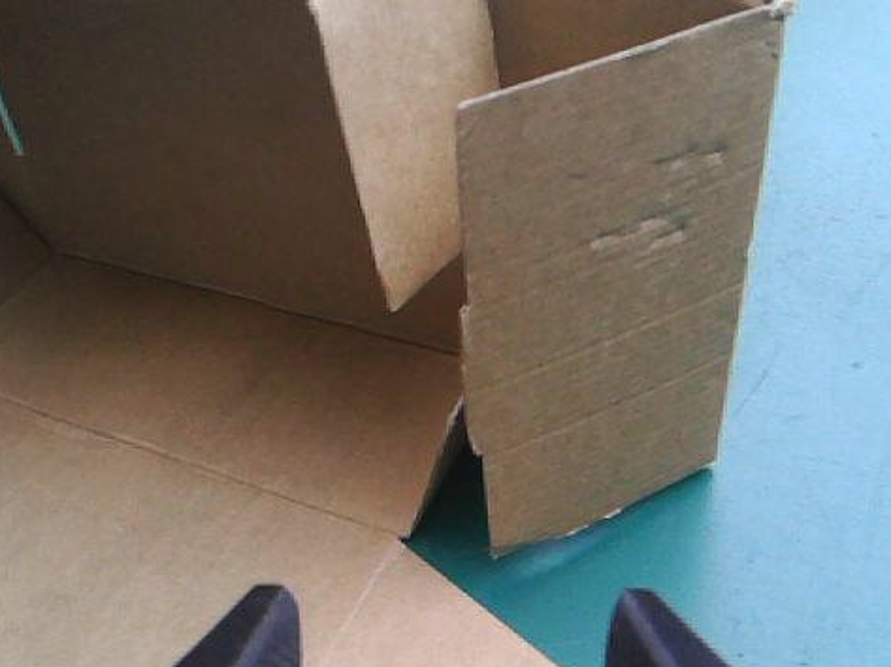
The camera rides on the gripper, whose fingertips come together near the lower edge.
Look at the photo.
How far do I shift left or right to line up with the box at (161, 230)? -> That's 13.4 cm left.
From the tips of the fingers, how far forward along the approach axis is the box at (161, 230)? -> Roughly 33.8 cm ahead of the tips.
